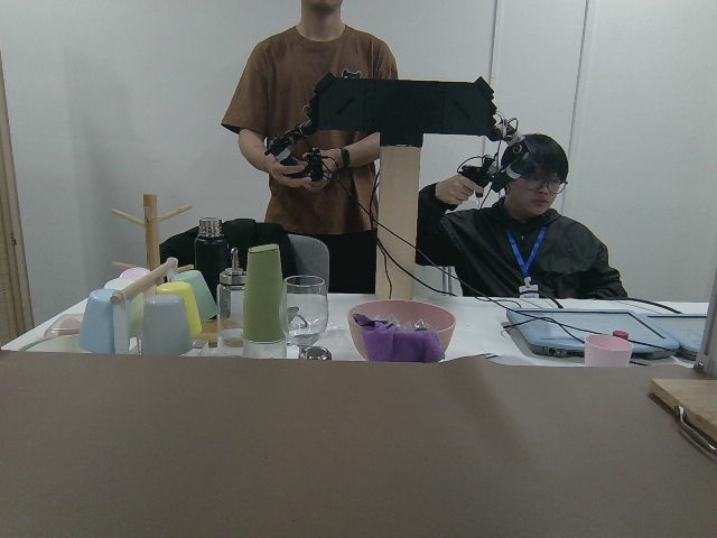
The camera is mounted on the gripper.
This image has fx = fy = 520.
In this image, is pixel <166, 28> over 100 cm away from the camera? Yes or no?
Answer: yes
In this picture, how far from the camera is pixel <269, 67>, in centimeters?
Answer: Depth: 156.7 cm.
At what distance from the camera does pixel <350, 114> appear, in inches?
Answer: 48.3 in or so.
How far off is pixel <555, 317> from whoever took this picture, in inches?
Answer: Around 46.2 in.
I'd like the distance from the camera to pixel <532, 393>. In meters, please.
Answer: The depth is 0.645 m.
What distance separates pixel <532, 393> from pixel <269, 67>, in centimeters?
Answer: Just about 129.2 cm.
